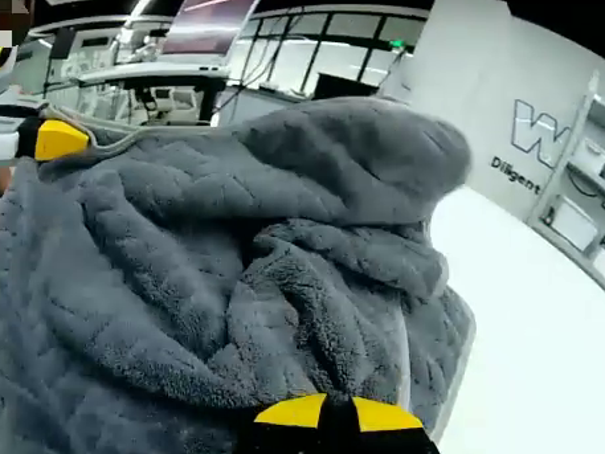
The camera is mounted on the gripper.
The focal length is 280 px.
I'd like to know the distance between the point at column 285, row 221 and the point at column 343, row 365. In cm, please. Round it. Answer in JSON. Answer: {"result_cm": 9}
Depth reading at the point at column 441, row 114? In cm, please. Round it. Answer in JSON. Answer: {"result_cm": 228}
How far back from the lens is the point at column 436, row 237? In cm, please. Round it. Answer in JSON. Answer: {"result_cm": 34}
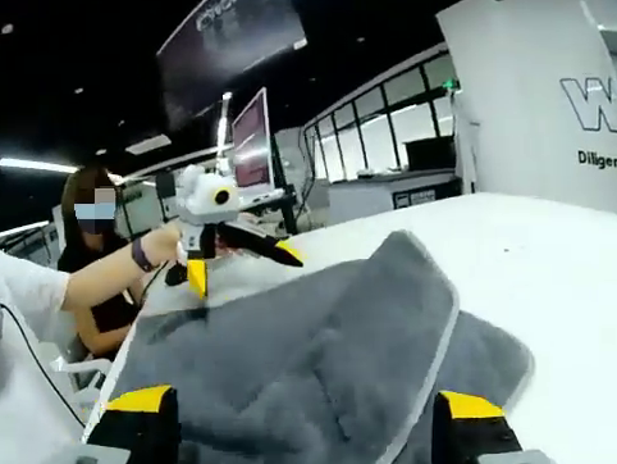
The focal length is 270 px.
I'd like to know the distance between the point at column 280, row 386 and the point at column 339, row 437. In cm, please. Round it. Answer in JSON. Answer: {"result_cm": 6}
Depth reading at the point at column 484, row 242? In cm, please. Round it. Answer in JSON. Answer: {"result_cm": 42}
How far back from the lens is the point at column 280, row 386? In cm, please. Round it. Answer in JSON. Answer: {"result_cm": 16}
